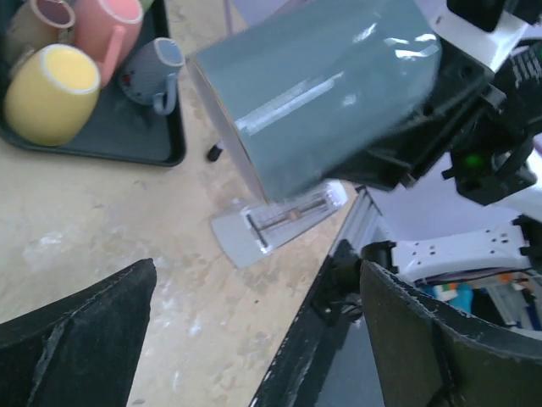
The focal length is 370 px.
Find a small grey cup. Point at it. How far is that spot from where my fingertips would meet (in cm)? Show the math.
Where the fingertips would meet: pixel (257, 266), depth: about 14.8 cm
Small grey cup: pixel (152, 71), depth: about 49.3 cm
Ahead = object depth - fingertip depth = 49.3 - 14.8 = 34.5 cm
Right of the fingertips: about -16.1 cm
Down from the fingertips: about -20.8 cm
Distance = sqrt(ahead^2 + right^2 + down^2) = sqrt(34.5^2 + (-16.1)^2 + (-20.8)^2) = 43.4 cm
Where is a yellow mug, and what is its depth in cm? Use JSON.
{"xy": [48, 94], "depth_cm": 36.1}
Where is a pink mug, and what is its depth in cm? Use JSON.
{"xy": [107, 29], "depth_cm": 43.9}
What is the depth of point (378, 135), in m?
0.223
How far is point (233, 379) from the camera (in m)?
0.514
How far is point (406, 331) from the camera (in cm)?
9.6
